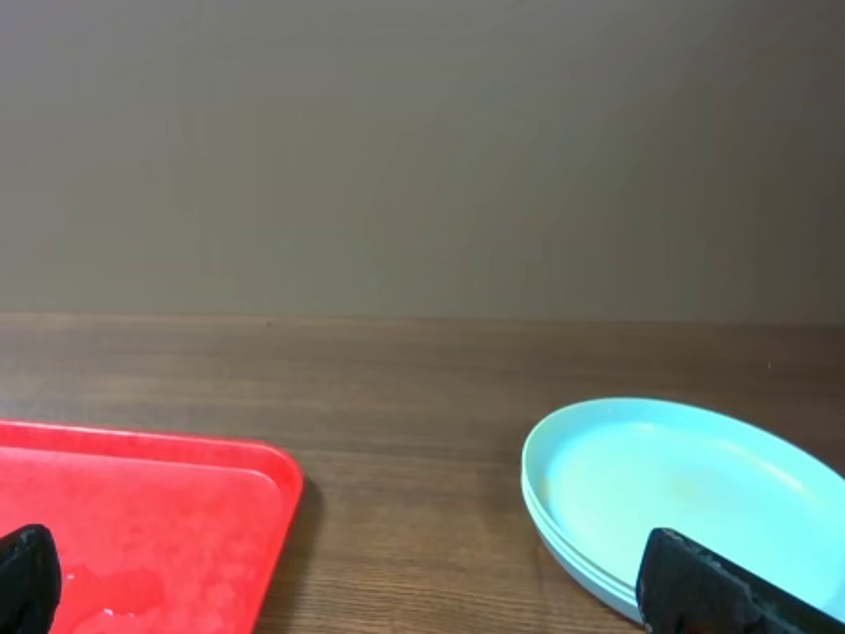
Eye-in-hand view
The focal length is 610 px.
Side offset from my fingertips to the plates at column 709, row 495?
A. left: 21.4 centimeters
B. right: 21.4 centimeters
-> B
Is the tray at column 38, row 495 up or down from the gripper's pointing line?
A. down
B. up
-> A
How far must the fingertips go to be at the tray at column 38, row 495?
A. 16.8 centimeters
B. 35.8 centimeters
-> B
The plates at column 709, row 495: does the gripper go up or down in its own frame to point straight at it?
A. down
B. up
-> A
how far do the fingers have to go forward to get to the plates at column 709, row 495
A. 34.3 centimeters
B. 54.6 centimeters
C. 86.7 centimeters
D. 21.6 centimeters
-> D
